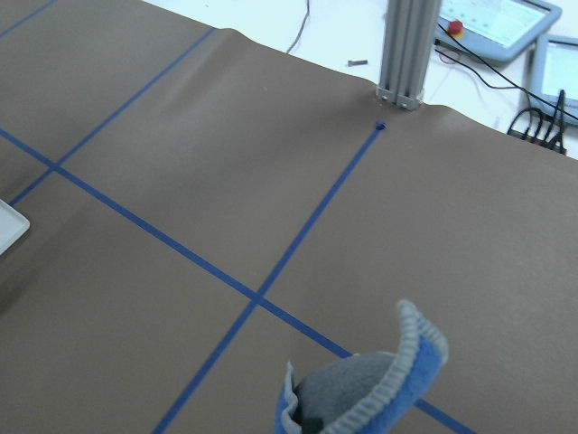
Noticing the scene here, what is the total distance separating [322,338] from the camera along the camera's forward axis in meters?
0.48

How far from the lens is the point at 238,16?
101.5 centimetres

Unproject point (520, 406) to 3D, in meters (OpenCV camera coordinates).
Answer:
(0.234, 0.194, 0.423)

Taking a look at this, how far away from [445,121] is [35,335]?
63.5 centimetres

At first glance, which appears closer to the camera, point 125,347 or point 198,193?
point 125,347

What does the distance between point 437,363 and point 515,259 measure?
382mm

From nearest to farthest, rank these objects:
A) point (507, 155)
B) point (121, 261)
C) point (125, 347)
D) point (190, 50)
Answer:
point (125, 347) → point (121, 261) → point (507, 155) → point (190, 50)

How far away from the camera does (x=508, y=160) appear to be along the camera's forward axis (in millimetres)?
589

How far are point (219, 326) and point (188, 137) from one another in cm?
31.9

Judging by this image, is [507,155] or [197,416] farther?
[507,155]

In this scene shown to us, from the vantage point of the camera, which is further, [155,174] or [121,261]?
[155,174]

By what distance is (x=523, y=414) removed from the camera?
0.42m

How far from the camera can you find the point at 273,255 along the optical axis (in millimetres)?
542

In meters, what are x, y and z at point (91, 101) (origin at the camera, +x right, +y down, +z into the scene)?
(-0.351, -0.202, 0.739)

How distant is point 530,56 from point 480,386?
0.69m

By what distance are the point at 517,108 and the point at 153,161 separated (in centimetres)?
65.6

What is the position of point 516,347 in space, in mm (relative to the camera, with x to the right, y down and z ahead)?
(246, 144, 454)

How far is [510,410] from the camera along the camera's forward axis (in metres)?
0.42

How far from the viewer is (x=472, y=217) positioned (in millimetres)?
545

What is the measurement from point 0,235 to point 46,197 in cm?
8.1

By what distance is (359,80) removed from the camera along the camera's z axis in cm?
70.3

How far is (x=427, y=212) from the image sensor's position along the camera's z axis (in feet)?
1.82

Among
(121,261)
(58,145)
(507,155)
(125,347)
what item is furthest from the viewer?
(58,145)
